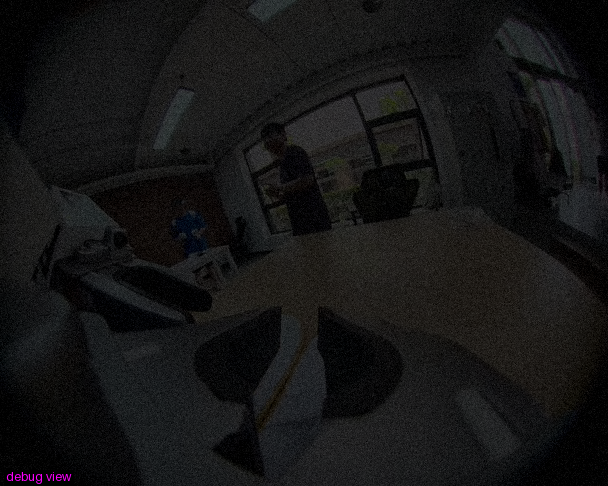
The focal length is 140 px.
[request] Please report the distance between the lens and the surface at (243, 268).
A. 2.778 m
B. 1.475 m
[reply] A.
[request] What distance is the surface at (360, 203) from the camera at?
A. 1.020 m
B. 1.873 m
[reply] A.
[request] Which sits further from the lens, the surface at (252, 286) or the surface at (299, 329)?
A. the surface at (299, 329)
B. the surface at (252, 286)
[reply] B.
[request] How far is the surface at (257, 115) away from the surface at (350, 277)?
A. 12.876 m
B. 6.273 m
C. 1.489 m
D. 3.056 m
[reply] D.
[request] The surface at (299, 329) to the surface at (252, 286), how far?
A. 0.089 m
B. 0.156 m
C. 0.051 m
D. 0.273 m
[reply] D.
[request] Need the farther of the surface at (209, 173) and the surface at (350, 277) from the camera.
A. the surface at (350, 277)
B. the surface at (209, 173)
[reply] B.
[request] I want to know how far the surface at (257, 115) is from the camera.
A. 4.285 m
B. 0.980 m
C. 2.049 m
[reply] C.
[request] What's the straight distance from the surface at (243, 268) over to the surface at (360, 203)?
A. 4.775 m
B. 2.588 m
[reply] B.
